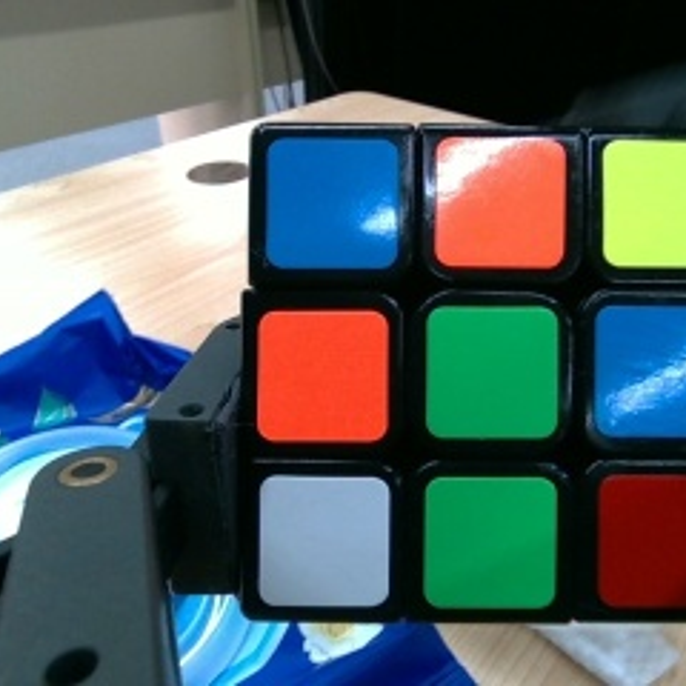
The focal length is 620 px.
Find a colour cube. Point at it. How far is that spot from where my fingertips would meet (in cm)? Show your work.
Where the fingertips would meet: at (452, 384), depth ≈ 11.4 cm
Colour cube: at (487, 450), depth ≈ 7.7 cm
Forward = object depth − fingertip depth = 7.7 − 11.4 = -3.7 cm
Right of the fingertips ≈ 0.1 cm
Down from the fingertips ≈ 0.6 cm
Straight-line distance = √(forward² + right² + down²) = √((-3.7)² + 0.1² + 0.6²) = 3.7 cm
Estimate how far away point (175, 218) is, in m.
0.408
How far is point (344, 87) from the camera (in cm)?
137.9
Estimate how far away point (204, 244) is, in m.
0.380
